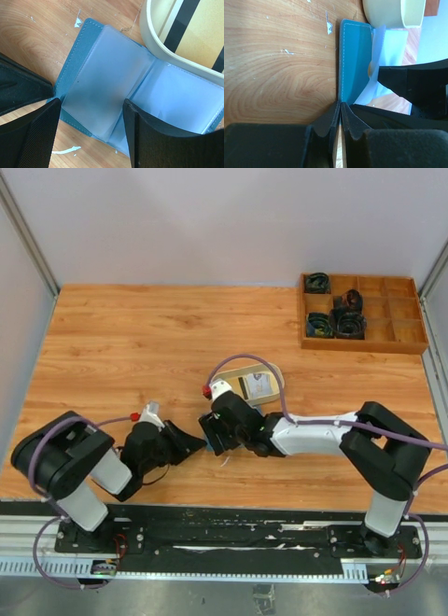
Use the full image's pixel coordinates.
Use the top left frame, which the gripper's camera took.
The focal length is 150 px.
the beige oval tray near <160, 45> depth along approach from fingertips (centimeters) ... 0.6
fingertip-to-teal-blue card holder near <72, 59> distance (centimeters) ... 4.7
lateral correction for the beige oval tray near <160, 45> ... right
